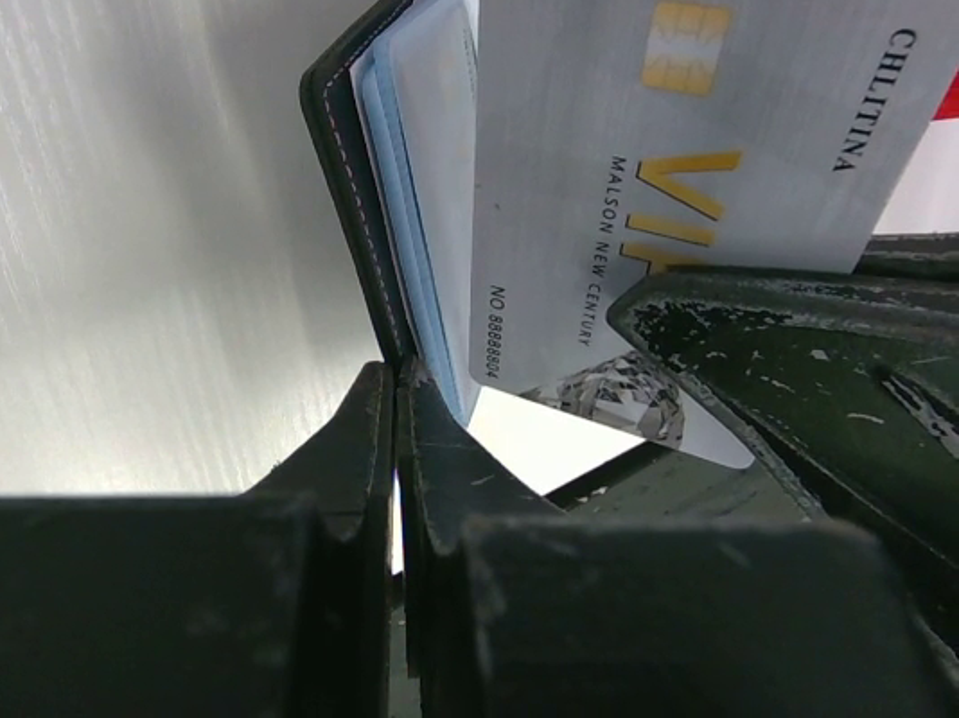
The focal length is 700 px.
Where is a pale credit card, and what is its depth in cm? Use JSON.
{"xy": [685, 108], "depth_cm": 9.4}
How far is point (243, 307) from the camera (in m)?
0.18
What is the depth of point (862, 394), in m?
0.10
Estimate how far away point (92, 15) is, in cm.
13.9
